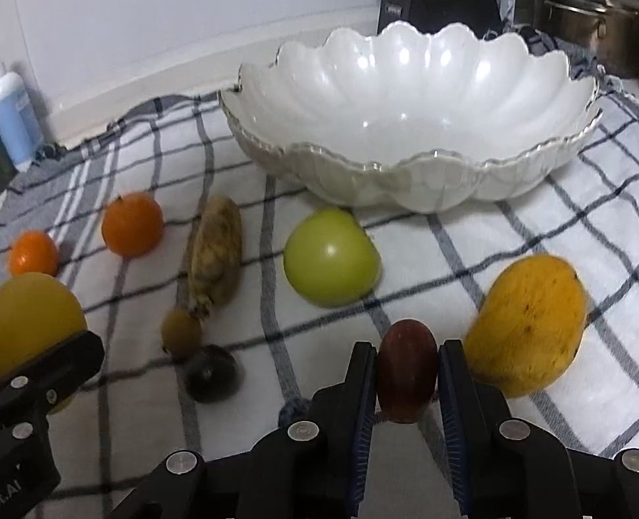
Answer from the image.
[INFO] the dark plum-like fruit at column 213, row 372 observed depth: 17cm
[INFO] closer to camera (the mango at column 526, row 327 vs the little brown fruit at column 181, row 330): the mango
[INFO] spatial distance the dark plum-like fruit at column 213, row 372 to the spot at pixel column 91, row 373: 6cm
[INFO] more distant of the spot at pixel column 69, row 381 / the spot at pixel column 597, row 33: the spot at pixel column 597, row 33
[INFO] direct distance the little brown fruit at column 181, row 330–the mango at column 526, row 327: 16cm
